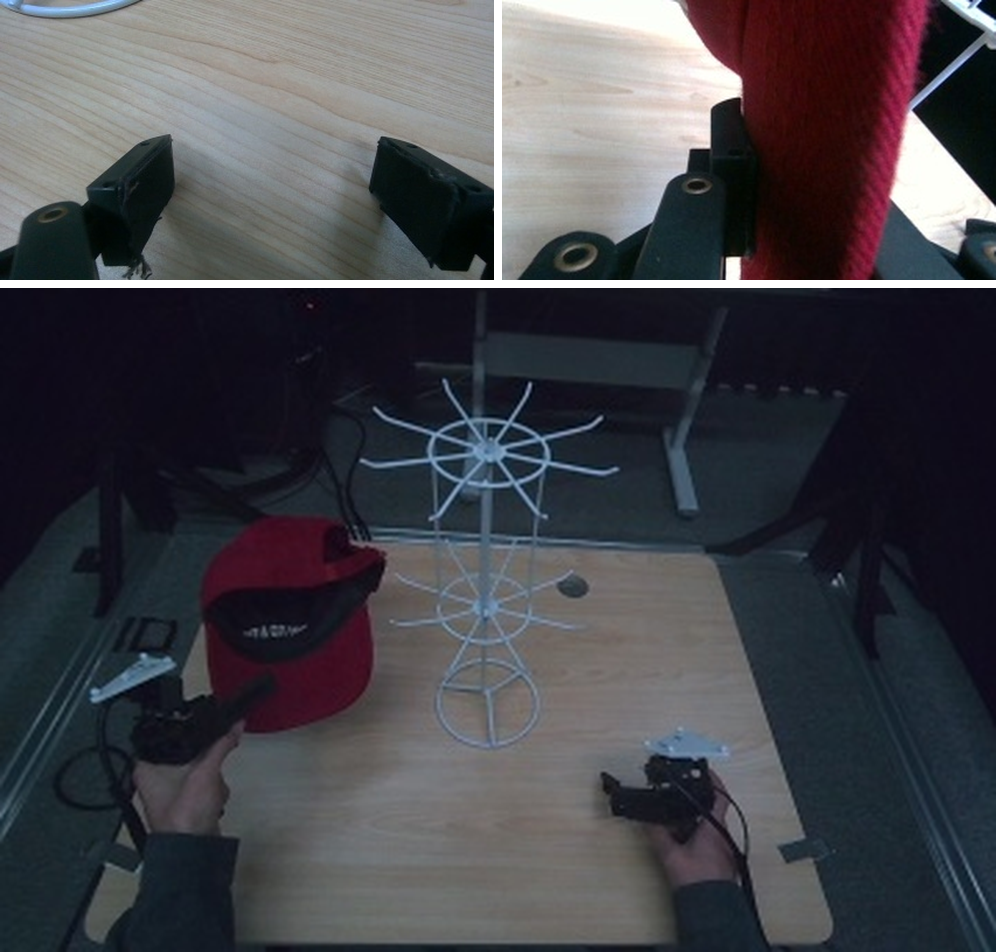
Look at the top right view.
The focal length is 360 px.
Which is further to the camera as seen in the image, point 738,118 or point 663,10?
point 663,10

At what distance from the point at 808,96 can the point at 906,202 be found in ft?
1.481

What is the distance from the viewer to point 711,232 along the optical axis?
0.202 feet

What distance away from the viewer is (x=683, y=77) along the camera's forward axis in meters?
0.377

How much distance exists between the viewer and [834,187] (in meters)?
0.062

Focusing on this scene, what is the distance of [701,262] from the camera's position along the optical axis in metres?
0.056

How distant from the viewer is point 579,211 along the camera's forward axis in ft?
0.735

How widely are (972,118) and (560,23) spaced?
50.63 inches

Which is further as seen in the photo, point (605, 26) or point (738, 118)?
point (605, 26)

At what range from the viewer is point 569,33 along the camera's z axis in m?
0.322

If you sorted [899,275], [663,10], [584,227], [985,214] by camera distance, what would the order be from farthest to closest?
[985,214], [663,10], [584,227], [899,275]

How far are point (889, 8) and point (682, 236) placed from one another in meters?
0.047

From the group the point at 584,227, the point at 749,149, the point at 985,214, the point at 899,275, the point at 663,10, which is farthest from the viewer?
the point at 985,214

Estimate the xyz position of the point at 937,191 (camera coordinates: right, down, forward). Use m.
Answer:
(0.265, 0.072, 0.535)

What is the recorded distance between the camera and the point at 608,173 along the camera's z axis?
0.254 m

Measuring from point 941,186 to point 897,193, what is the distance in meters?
0.130

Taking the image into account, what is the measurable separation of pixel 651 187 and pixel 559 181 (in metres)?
0.065

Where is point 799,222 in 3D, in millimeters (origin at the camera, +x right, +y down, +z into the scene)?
(10, 16, 71)

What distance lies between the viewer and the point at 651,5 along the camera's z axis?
0.441 meters

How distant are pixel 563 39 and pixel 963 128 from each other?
1.288 m

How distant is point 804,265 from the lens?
7.2 centimetres

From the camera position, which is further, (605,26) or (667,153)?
(605,26)

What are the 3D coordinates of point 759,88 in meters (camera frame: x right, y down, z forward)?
(0.002, -0.011, 0.080)
